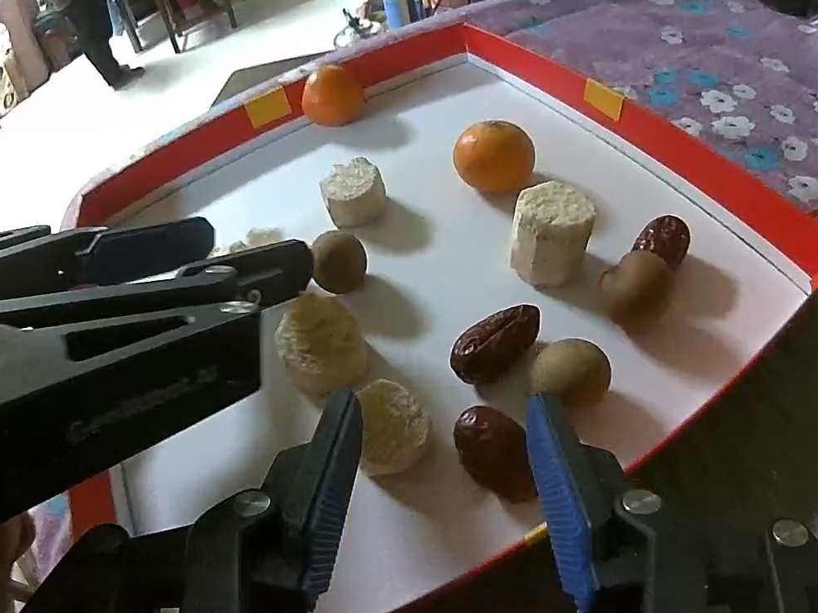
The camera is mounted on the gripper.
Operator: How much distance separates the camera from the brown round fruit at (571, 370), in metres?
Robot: The depth of the brown round fruit at (571, 370) is 0.135 metres.
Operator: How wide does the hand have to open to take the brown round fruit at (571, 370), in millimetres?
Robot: In reality, the brown round fruit at (571, 370) is 23 millimetres wide.
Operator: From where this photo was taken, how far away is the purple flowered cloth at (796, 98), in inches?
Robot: The purple flowered cloth at (796, 98) lies at roughly 10.0 inches from the camera.
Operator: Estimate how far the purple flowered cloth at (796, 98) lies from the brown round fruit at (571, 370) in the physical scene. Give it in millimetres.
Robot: Going straight from the brown round fruit at (571, 370) to the purple flowered cloth at (796, 98) covers 270 millimetres.
